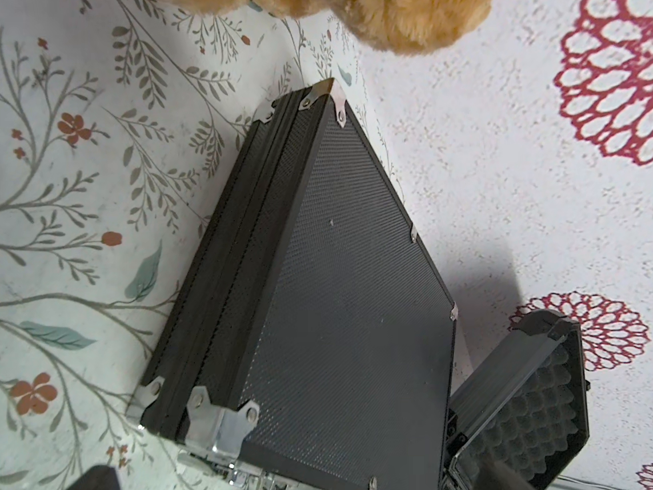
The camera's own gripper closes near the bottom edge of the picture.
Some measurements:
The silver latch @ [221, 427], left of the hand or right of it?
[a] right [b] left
[b] left
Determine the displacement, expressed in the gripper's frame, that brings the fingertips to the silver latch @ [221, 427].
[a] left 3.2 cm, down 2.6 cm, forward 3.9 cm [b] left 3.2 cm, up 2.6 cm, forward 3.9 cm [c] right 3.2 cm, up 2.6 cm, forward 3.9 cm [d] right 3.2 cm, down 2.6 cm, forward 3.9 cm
[a] left 3.2 cm, down 2.6 cm, forward 3.9 cm
